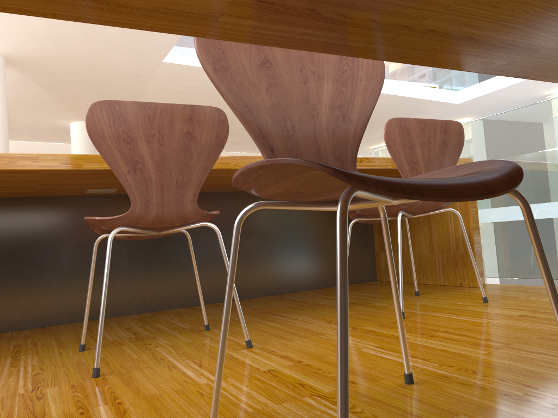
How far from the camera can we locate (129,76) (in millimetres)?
6745

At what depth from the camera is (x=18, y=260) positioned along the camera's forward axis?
2020mm

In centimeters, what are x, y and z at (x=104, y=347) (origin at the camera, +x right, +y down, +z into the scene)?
(-55, 44, 153)

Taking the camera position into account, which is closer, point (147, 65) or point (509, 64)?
point (509, 64)

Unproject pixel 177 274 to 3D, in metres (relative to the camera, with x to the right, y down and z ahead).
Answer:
(-0.49, 0.32, 2.32)

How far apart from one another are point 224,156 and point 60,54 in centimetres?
509

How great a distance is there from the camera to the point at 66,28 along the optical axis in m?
5.27

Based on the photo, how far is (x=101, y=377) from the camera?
3.84 ft

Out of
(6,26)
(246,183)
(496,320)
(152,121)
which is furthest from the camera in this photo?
(6,26)

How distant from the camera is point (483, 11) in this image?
0.58m

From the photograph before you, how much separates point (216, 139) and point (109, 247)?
42 centimetres

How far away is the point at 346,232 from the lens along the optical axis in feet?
1.67

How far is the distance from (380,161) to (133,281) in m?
1.23

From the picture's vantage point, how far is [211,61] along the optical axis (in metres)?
0.79

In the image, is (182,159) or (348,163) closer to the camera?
(348,163)

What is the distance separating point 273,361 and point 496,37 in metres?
0.87

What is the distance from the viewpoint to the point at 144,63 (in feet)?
20.9

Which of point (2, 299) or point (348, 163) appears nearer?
point (348, 163)

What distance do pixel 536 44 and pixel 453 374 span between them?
0.64 m

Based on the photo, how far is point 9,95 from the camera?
7.01 meters

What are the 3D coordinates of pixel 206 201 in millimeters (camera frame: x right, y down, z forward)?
(-362, -37, 2420)

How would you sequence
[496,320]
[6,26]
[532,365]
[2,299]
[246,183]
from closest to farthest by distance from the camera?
[246,183] < [532,365] < [496,320] < [2,299] < [6,26]

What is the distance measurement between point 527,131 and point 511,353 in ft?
4.45
